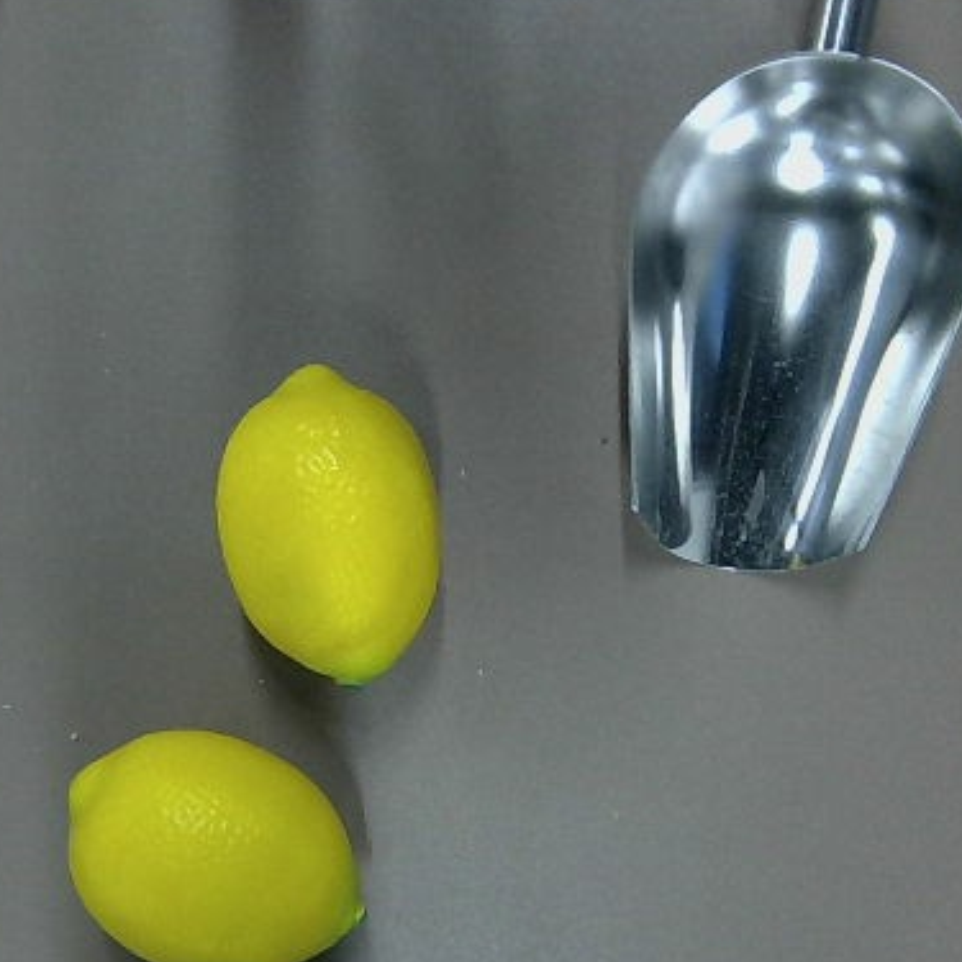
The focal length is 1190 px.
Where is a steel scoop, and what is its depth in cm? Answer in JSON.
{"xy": [814, 203], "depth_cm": 33.8}
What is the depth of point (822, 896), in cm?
37.1
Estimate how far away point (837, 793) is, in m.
0.370
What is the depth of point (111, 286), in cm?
38.9
